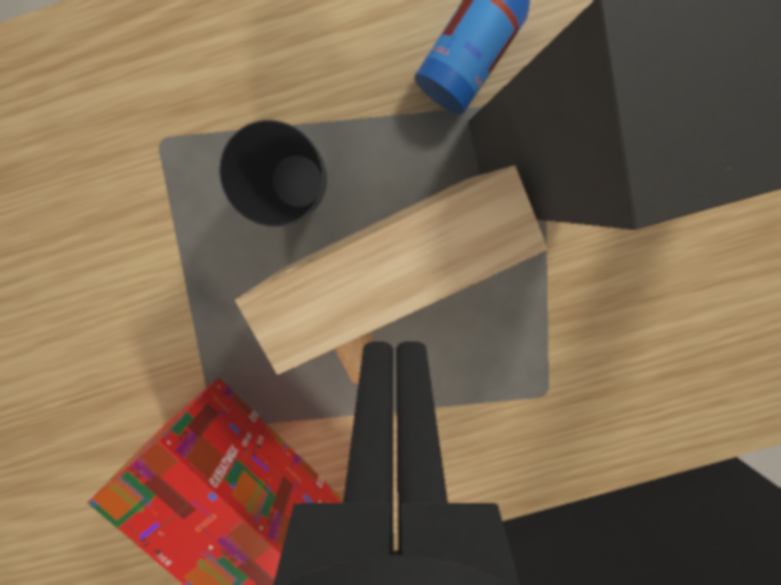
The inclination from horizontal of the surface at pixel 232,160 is 87 degrees.
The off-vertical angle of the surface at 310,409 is 90 degrees.
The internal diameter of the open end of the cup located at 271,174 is 0.071 m.
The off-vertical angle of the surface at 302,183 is 90 degrees.
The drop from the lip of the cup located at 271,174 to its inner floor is 0.093 m.
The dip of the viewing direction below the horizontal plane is 78 degrees.
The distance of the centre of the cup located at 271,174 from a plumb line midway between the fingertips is 0.116 m.
